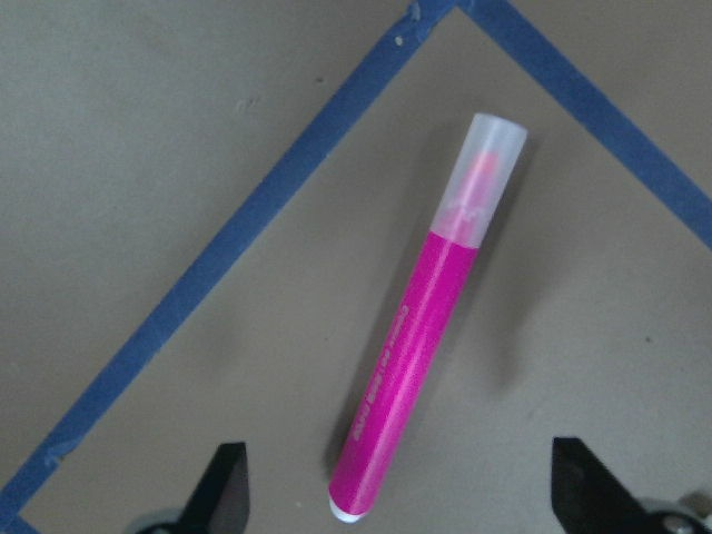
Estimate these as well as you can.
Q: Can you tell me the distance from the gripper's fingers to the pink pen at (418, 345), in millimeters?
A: 36 mm
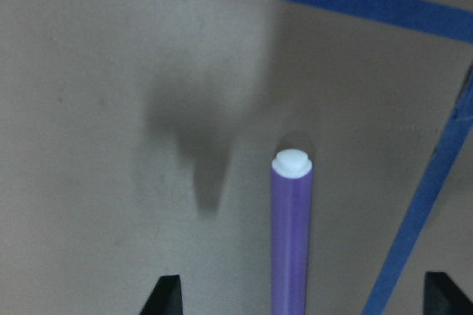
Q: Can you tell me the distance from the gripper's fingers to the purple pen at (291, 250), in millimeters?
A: 14 mm
